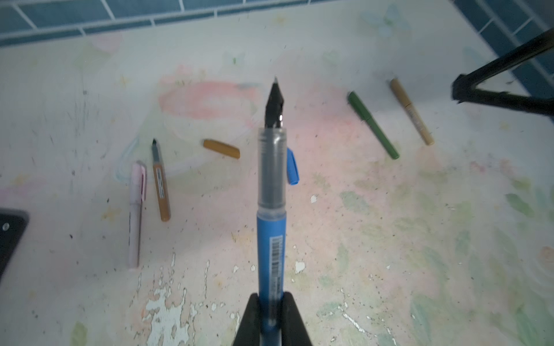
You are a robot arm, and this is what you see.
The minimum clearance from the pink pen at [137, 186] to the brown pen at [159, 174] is 1.0 cm.
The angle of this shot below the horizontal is 65 deg.
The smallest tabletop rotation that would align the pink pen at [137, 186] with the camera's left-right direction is 83 deg.
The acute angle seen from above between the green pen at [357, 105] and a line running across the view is 59 deg.
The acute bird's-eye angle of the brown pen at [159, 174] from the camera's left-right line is 72 deg.
